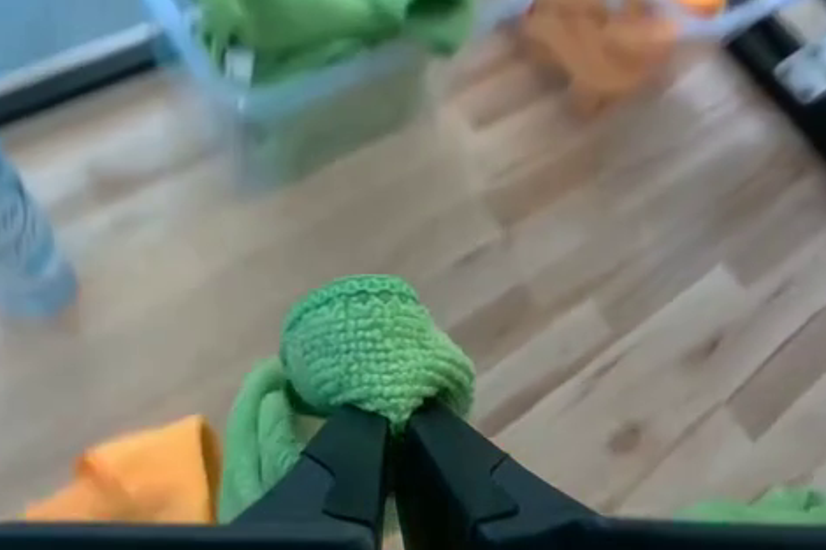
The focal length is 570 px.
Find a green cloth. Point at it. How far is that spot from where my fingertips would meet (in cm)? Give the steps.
Where the fingertips would meet: pixel (392, 413), depth ≈ 11.0 cm
Green cloth: pixel (303, 30), depth ≈ 34.0 cm
Forward = object depth − fingertip depth = 34.0 − 11.0 = 23.0 cm
Right of the fingertips ≈ -3.2 cm
Down from the fingertips ≈ -18.9 cm
Total distance = √(forward² + right² + down²) = √(23.0² + (-3.2)² + (-18.9)²) = 29.9 cm
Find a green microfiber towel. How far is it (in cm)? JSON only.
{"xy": [368, 359], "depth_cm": 9.7}
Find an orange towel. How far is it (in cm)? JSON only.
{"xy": [146, 477], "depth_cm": 35.1}
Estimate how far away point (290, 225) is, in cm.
46.3
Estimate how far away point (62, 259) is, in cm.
38.4
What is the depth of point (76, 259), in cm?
42.3
